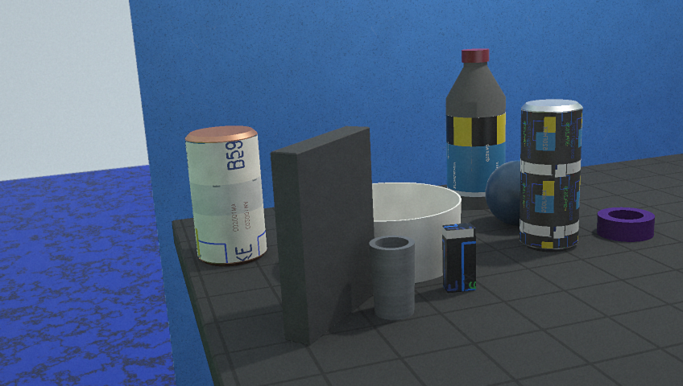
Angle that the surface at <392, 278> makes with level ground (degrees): 88 degrees
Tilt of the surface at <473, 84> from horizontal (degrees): 60 degrees
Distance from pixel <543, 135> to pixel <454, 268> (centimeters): 15 centimetres
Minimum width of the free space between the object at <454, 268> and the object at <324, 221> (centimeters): 5 centimetres
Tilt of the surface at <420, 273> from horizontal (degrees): 86 degrees
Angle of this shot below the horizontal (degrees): 15 degrees
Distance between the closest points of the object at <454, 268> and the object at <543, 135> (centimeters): 10 centimetres
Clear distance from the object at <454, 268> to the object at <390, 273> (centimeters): 4 centimetres
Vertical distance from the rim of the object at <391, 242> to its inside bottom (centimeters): 5 centimetres
